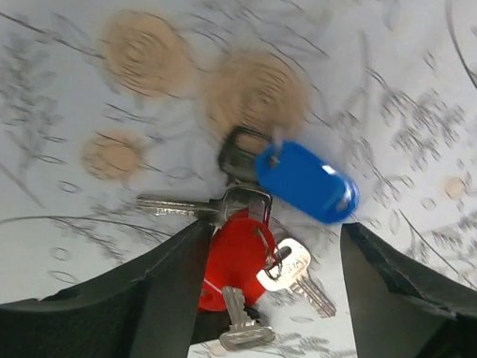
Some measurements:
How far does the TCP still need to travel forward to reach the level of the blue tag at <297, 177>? Approx. 1.0 cm.
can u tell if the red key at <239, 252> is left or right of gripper Left for the red key at <239, 252>.
